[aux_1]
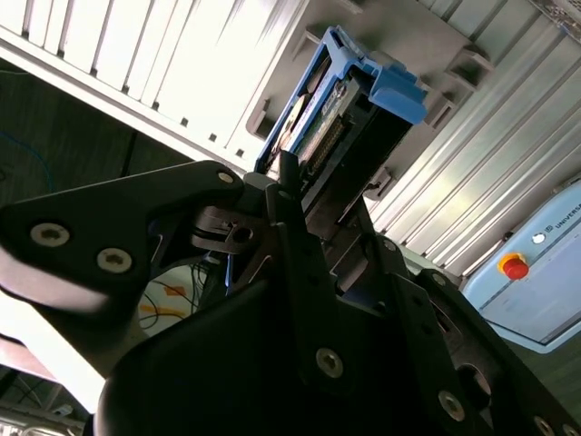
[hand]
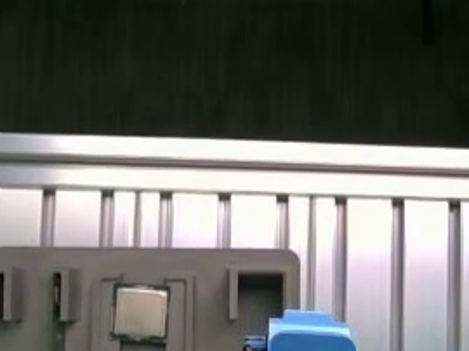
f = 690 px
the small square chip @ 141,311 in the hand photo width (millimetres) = 33
